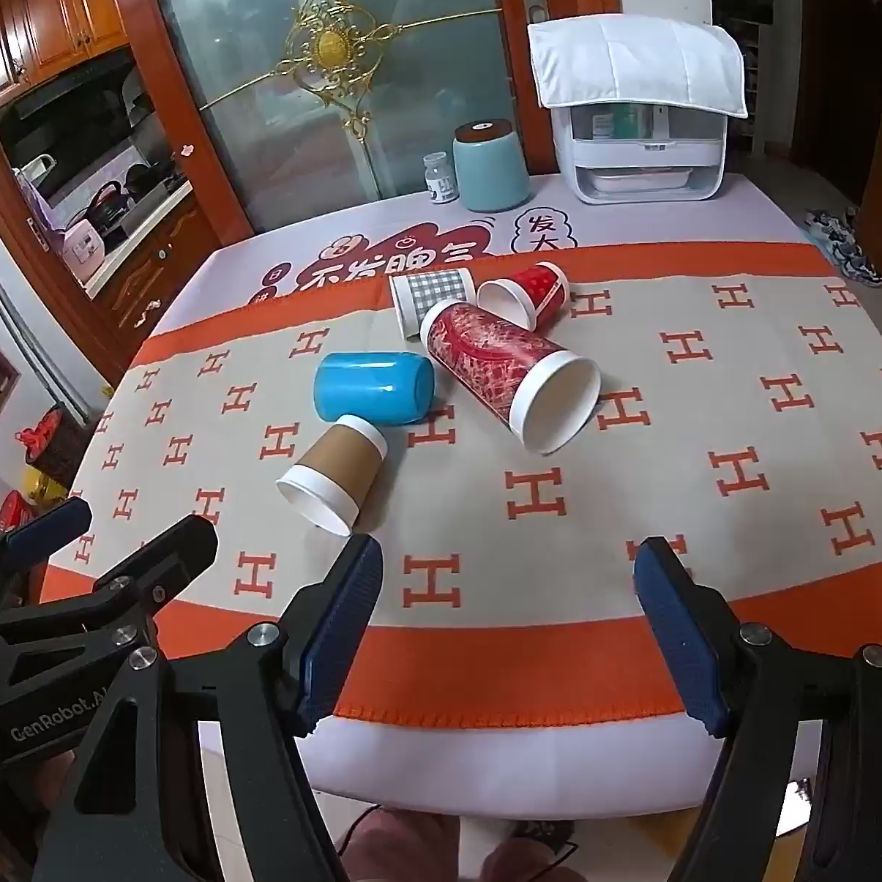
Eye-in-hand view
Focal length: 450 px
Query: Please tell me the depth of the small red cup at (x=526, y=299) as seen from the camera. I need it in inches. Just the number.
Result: 17.6
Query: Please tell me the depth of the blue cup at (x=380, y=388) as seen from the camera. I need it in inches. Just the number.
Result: 16.2
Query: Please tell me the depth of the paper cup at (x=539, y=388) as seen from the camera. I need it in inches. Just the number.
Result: 13.4
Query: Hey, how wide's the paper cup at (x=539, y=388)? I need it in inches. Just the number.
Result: 3.0
